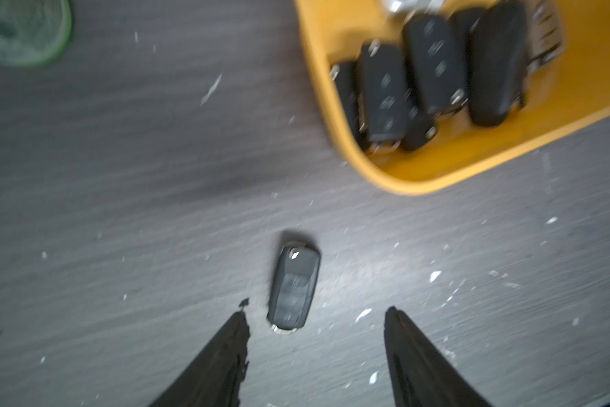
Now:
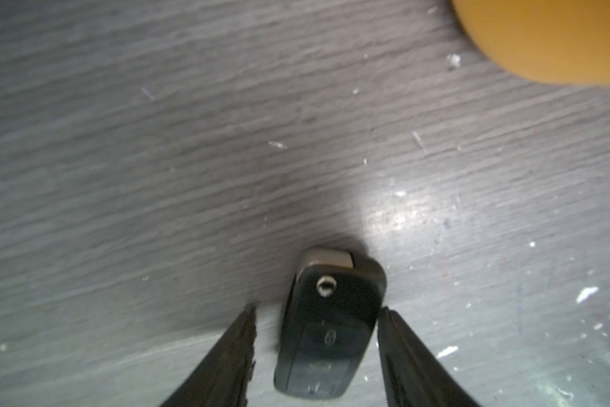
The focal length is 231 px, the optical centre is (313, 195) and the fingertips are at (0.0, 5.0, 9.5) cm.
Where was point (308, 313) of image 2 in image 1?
[286, 269]
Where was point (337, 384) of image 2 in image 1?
[299, 315]
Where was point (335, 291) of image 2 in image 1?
[298, 256]
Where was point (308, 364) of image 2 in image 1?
[285, 299]
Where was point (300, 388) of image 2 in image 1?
[279, 318]
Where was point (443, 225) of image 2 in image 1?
[349, 233]
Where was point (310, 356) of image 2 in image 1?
[286, 294]
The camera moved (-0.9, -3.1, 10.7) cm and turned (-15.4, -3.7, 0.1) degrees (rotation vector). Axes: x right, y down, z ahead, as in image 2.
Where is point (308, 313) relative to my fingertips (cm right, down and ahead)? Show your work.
Match in image 1: (286, 269)
Lens distortion: small
With the camera's turn undone = (286, 269) rotated by (15.4, 3.7, -0.1) degrees = (302, 204)
Shift in y = 204 - 313 = -109 px
Pixels from centre = 204 - 195 = 9 px
Depth = (focal length * move down - pixels from centre * move ahead) / shift = (231 * (-3.1) - 9 * 10.7) / (-109) = (-716.1 - 96.3) / (-109) = -812.4 / (-109) = 7.5 cm
Right of the camera ~ -0.1 cm
Down from the camera ~ 3.6 cm
From the fingertips = (right, down, depth) - fingertips = (-0.1, 3.6, 7.5) - (0.0, 5.0, 9.5) = (-0.1, -1.4, -2.0) cm
If I closed now, would that point be between the fingertips? no
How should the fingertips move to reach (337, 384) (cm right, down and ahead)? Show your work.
Match in image 1: (299, 315)
Lens distortion: small
With the camera's turn undone = (299, 315) rotated by (15.4, 3.7, -0.1) degrees = (315, 244)
Shift in y = 244 - 384 = -140 px
Pixels from centre = 244 - 195 = 49 px
Depth = (focal length * move down - pixels from centre * move ahead) / shift = (231 * (-3.1) - 49 * 10.7) / (-140) = (-716.1 - 524.3) / (-140) = -1240.4 / (-140) = 8.9 cm
Right of the camera ~ 0.9 cm
Down from the camera ~ 6.8 cm
From the fingertips = (right, down, depth) - fingertips = (0.9, 6.8, 8.9) - (0.0, 5.0, 9.5) = (0.9, 1.8, -0.6) cm
If I closed now, would that point be between the fingertips? maybe
